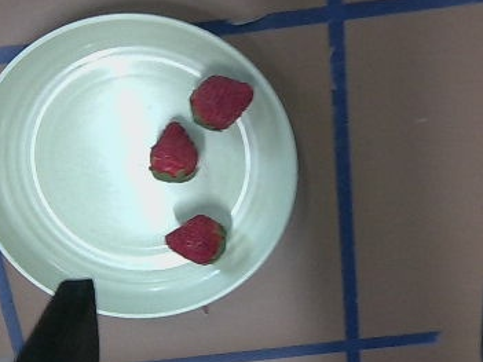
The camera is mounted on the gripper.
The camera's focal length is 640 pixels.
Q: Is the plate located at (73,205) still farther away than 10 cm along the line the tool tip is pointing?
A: Yes.
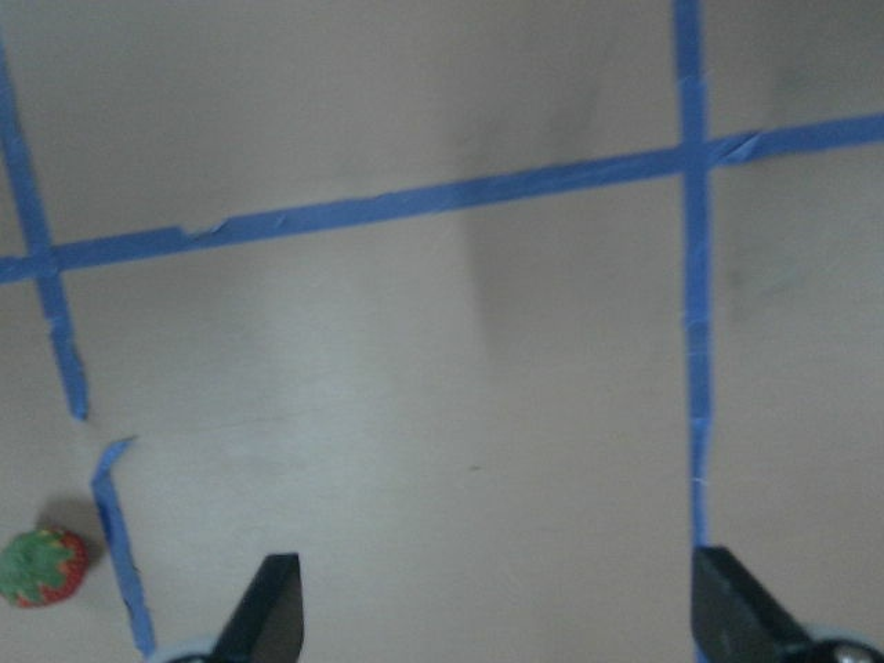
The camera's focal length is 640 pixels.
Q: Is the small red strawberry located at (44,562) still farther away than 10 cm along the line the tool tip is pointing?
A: No.
